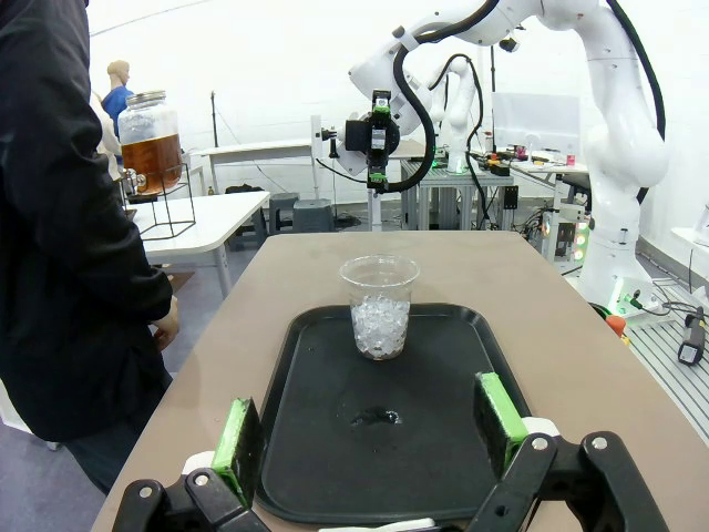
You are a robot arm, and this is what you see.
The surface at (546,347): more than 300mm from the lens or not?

yes

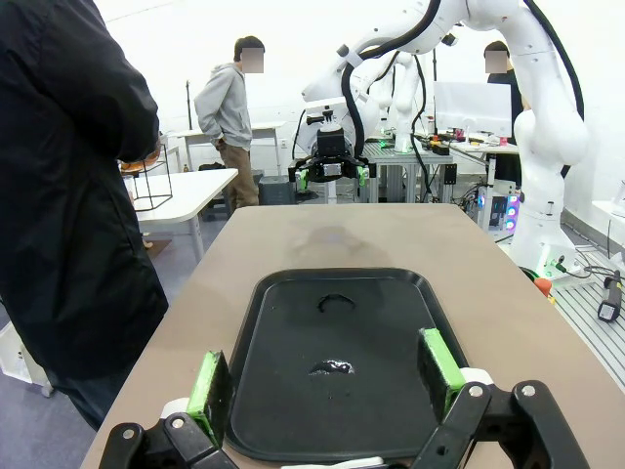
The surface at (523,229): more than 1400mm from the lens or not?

no

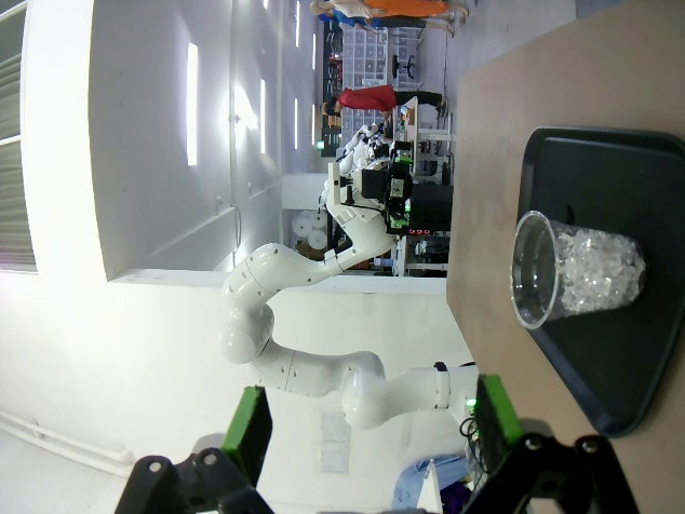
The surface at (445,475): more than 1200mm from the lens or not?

yes

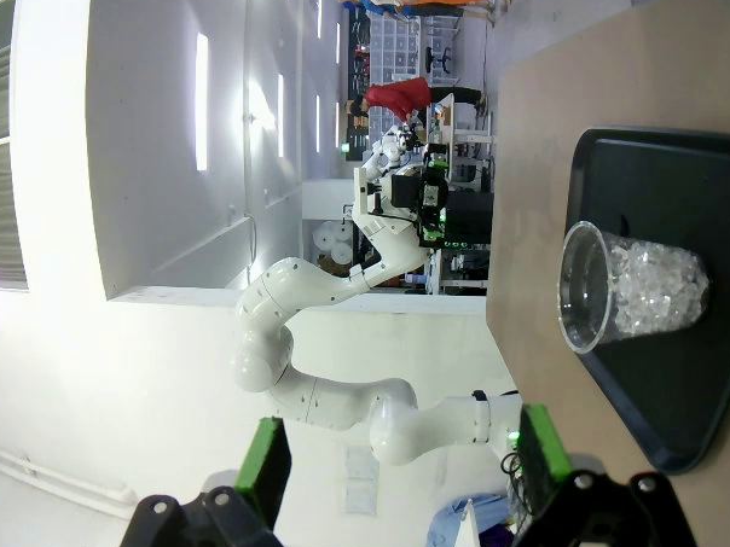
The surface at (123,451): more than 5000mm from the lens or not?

no

